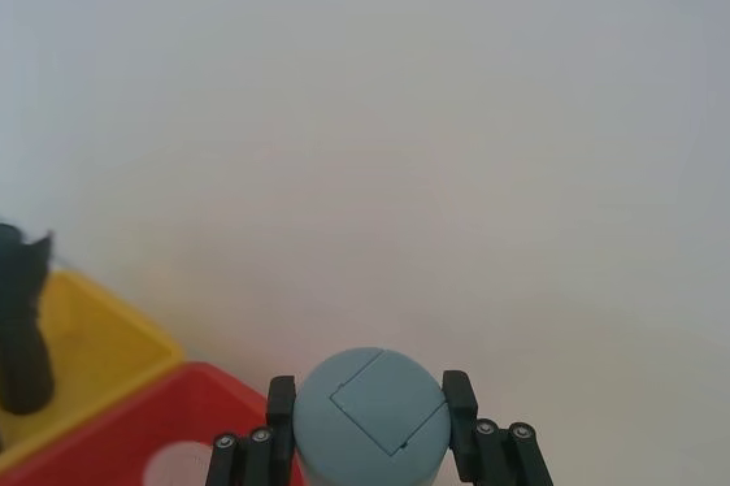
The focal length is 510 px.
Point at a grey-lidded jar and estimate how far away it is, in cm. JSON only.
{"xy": [368, 415], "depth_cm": 15.1}
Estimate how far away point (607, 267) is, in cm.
26.8
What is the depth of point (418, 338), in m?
0.360
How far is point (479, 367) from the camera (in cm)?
33.7
